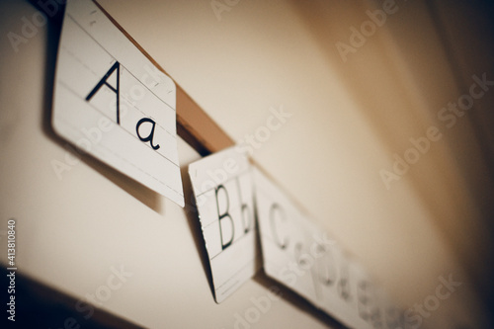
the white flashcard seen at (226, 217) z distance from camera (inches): 18.7
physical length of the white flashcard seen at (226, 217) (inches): 8.3
